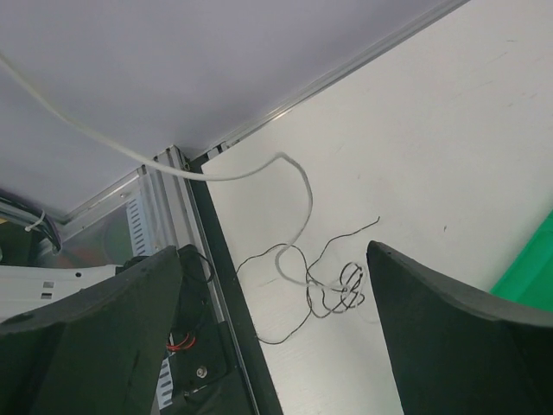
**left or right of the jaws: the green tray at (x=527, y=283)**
Right, no doubt.

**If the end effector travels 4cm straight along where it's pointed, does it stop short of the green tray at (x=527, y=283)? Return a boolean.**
true

